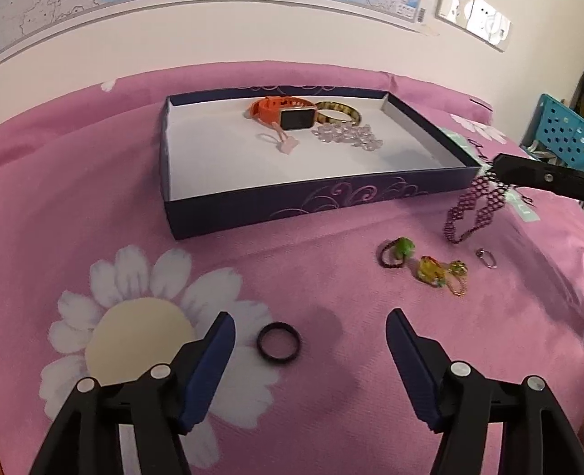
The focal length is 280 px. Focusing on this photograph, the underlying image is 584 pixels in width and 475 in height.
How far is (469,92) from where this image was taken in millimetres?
477

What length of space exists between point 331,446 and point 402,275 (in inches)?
4.51

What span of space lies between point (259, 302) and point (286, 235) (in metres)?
0.053

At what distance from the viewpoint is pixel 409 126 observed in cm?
32.4

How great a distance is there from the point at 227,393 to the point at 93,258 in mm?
122

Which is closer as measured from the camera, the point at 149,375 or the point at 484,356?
the point at 149,375

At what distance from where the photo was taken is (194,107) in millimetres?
272

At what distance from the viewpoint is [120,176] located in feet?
0.667

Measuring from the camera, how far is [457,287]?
16.9cm

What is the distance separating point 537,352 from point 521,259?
0.098m

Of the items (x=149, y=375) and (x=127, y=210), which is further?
(x=127, y=210)

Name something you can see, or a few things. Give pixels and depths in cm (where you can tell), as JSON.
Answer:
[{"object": "black ring", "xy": [279, 347]}, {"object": "small silver clasp", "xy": [487, 258], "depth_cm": 19.2}, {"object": "green-stone ring", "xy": [399, 251]}, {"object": "orange watch", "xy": [283, 115], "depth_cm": 26.0}, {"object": "pink bedspread", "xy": [81, 205], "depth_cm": 17.7}, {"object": "dark blue tray", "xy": [308, 205], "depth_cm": 19.0}]

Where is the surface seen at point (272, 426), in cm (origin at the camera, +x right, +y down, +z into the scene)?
(-1.0, 8.4, 10.4)

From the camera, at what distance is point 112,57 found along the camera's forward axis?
253 millimetres

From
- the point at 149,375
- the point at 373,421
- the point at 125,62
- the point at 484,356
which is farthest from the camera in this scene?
the point at 125,62

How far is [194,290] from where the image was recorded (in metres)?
0.147

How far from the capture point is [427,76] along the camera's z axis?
428mm

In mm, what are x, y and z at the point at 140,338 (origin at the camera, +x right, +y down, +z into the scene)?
(-79, 52, 123)
